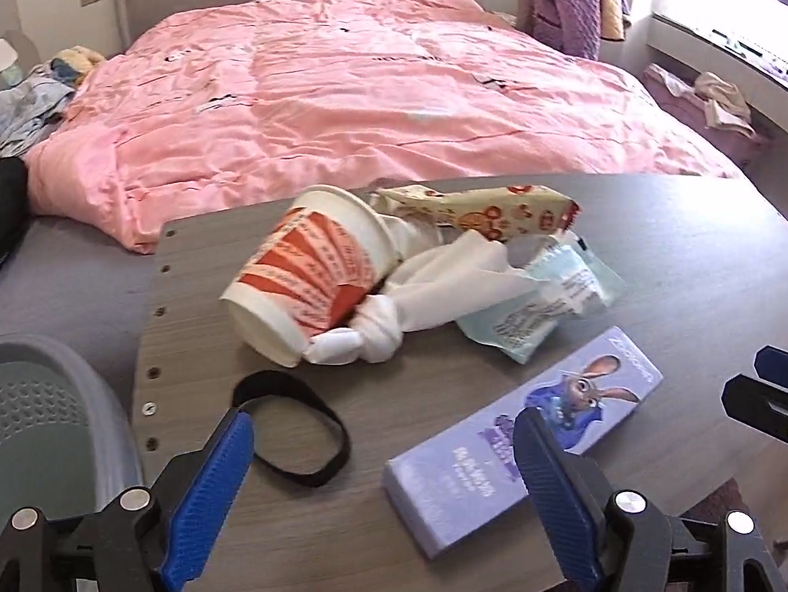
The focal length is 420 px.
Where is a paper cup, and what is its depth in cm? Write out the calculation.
Position in the image: (330, 250)
Endpoints: (268, 236), (348, 313)
Span in the image = √((348 − 268)² + (313 − 236)²) = 111 px
Real span ≈ 5.8 cm
Depth = focal length × real span ÷ span in the image = 420 × 5.8 ÷ 111 = 21.9 cm
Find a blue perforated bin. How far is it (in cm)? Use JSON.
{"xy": [35, 422], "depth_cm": 24.7}
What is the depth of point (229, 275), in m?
0.27
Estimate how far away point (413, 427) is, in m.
0.21
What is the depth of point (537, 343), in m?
0.22
